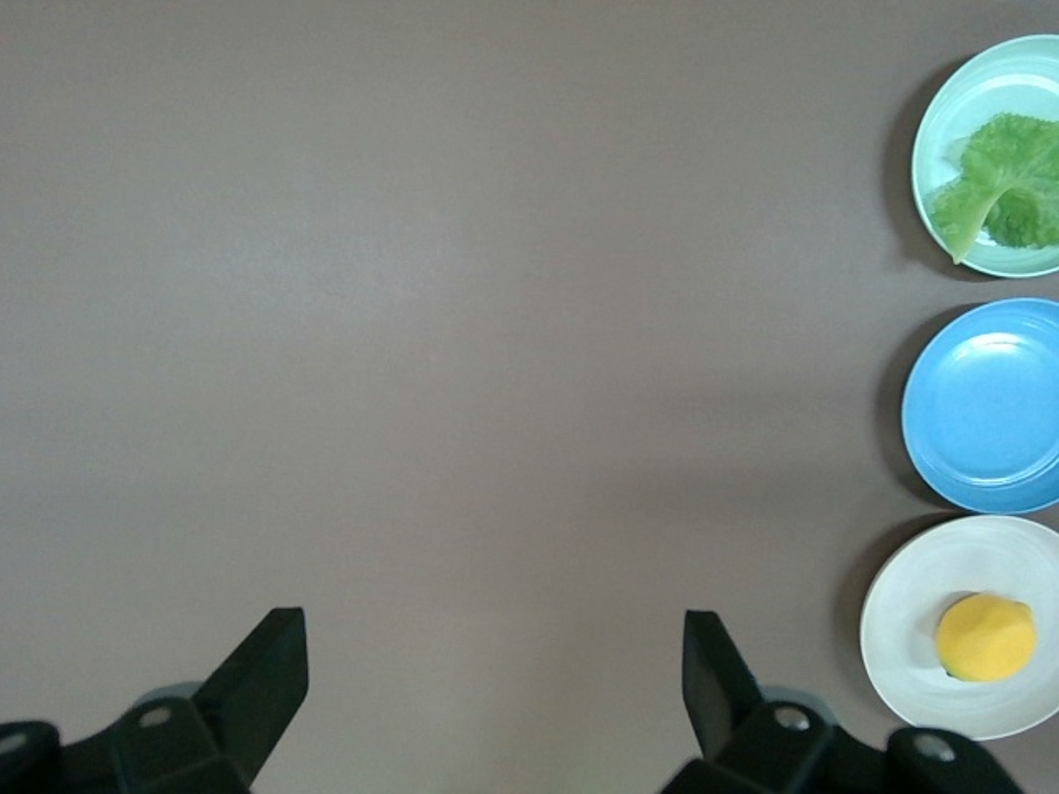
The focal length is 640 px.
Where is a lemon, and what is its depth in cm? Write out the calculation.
Pixel: (985, 637)
Opposite edges: (986, 594), (986, 682)
Size in pixels = 682 - 594 = 88 px
Actual size ≈ 7.8 cm
Distance = focal length × actual size / size in pixels = 640 × 7.8 / 88 = 56.7 cm
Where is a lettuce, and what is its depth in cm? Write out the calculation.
Pixel: (1001, 164)
Opposite edges: (993, 118), (993, 240)
Size in pixels = 240 - 118 = 122 px
Actual size ≈ 10.5 cm
Distance = focal length × actual size / size in pixels = 640 × 10.5 / 122 = 55.1 cm
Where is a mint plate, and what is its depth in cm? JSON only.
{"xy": [952, 116], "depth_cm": 55.5}
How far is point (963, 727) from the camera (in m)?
0.623
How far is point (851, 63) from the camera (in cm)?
55.9
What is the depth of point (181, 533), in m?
0.619
